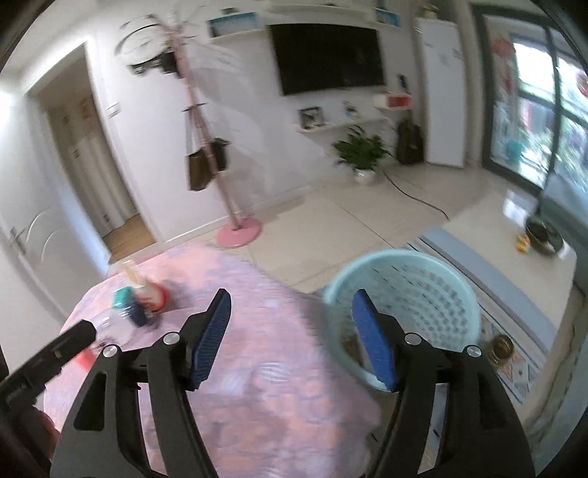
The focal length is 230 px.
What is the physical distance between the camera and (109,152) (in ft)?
7.89

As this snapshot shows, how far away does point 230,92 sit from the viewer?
1379 mm

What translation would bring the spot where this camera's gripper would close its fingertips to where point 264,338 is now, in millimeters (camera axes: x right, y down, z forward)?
(-35, 76, 110)

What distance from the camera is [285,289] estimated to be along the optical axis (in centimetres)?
29.5

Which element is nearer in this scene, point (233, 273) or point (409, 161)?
point (233, 273)

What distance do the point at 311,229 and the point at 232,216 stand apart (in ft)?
1.99

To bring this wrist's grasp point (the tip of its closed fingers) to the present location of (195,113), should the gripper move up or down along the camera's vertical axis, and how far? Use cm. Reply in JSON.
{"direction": "up", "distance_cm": 83.1}

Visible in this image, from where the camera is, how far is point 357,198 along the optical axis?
1.86 m

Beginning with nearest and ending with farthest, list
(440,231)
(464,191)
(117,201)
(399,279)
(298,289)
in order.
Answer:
(399,279) < (440,231) < (298,289) < (464,191) < (117,201)

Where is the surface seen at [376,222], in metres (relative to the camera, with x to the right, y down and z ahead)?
(0.606, -0.124, 1.574)

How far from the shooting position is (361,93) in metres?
1.72

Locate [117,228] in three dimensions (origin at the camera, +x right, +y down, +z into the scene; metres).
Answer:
(-2.614, -0.154, 2.605)

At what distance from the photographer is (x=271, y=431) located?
0.15 m

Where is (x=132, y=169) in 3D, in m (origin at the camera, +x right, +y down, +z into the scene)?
(-1.251, -0.541, 1.368)

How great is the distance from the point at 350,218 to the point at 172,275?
4.840 ft

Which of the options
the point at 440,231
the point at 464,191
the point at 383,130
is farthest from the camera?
the point at 383,130

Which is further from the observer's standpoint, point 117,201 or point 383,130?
point 117,201

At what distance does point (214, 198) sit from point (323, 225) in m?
0.90

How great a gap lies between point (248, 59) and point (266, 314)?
5.815ft

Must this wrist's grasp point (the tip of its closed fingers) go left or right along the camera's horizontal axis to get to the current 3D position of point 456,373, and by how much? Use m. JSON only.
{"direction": "right", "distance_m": 0.056}

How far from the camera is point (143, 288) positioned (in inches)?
9.74

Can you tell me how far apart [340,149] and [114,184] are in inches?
122.86

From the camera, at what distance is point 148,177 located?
1457 mm

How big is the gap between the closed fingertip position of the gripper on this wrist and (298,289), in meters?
1.15

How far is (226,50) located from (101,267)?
233.1 cm

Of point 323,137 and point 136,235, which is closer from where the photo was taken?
point 323,137

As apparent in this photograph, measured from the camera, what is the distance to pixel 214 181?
1679mm
